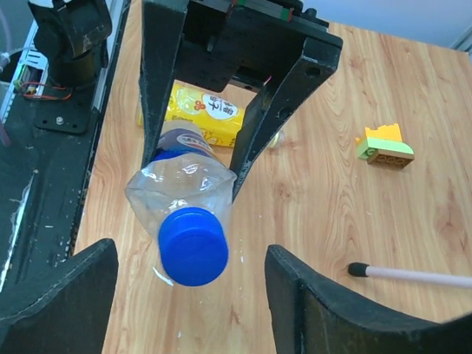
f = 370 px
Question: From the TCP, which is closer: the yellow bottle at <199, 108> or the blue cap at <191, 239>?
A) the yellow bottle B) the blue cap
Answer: B

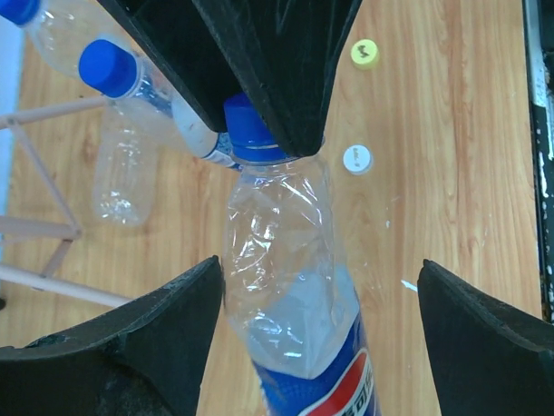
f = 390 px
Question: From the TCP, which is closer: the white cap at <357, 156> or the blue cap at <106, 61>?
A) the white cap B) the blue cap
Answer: B

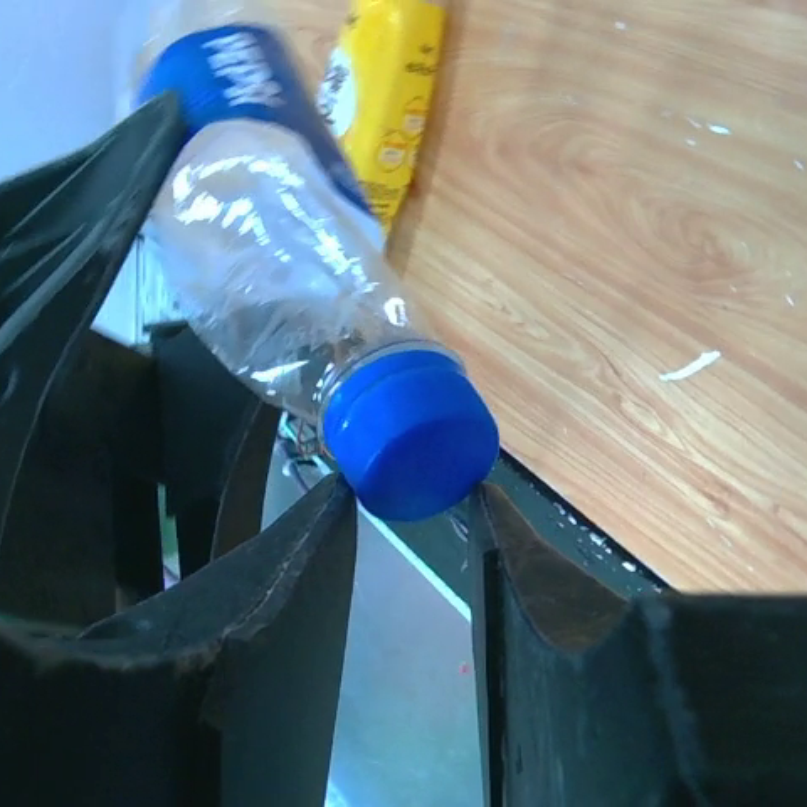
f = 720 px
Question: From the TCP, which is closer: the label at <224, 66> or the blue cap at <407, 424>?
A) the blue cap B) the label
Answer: A

